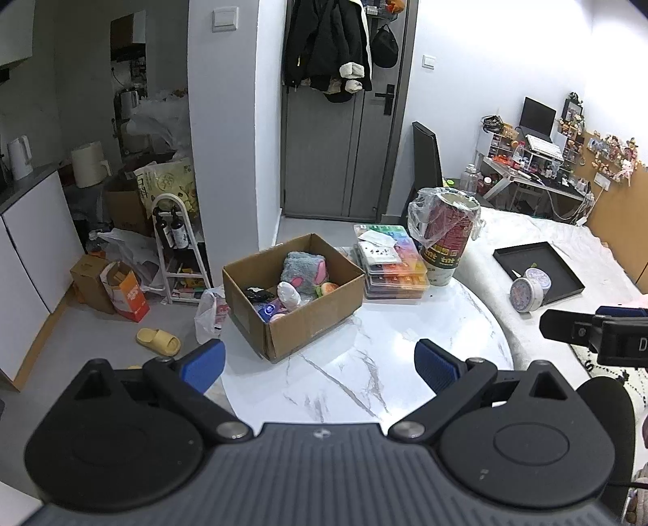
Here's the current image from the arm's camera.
larger camera distance point x=337, y=347 or point x=91, y=275: Point x=91, y=275.
point x=337, y=347–point x=327, y=26 distance: 5.3 feet.
far object point x=364, y=181 vs point x=335, y=78: Point x=364, y=181.
